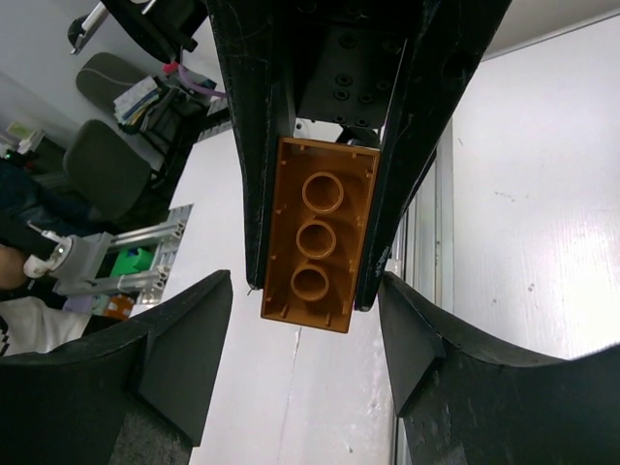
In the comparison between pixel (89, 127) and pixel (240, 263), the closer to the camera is pixel (240, 263).
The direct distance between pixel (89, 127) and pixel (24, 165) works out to 35.9 inches.
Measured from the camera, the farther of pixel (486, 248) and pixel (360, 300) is pixel (486, 248).
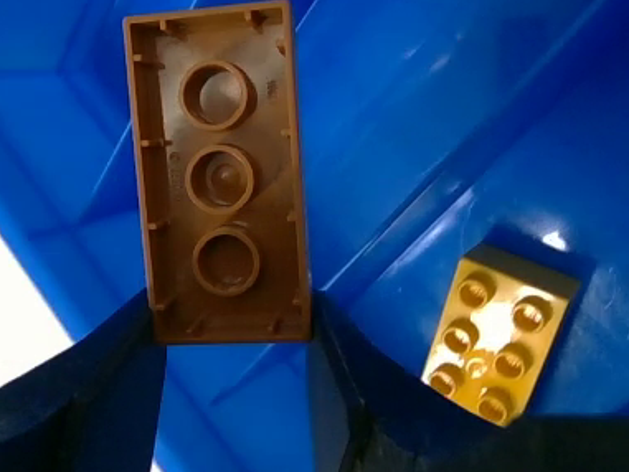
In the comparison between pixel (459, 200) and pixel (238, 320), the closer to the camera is pixel (238, 320).
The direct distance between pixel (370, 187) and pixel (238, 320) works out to 4.1 inches.
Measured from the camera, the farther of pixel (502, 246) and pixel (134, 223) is pixel (134, 223).
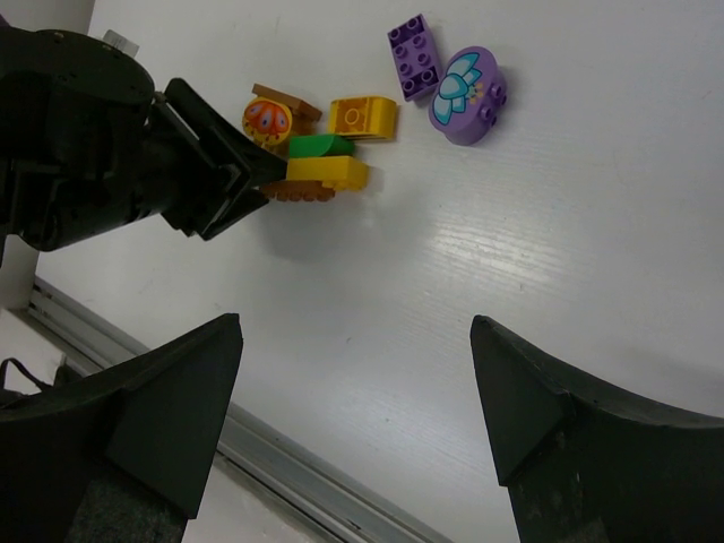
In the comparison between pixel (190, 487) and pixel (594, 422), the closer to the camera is pixel (594, 422).
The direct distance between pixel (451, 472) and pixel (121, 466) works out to 11.6 inches.
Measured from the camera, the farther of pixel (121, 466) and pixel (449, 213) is pixel (449, 213).
